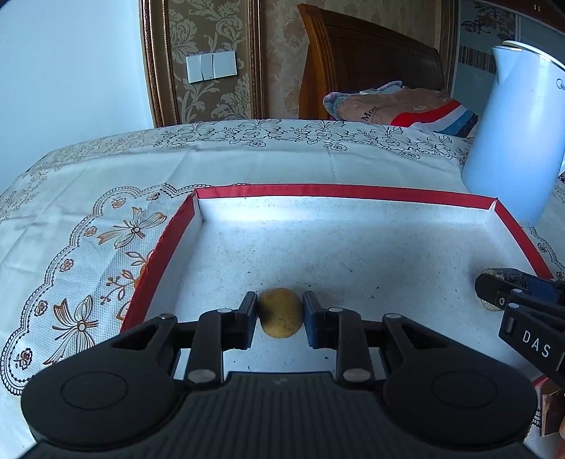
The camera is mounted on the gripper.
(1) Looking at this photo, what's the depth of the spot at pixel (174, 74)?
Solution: About 0.636 metres from the camera.
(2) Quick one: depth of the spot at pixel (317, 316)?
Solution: 0.106 metres, roughly.
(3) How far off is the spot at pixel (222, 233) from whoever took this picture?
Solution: It's about 0.226 metres away.
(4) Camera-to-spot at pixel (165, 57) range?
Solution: Around 0.580 metres.
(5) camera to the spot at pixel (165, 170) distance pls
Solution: About 0.326 metres.
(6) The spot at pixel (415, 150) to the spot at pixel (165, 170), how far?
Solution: That's roughly 0.389 metres.
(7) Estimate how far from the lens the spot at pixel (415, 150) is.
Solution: The depth is 0.386 metres.
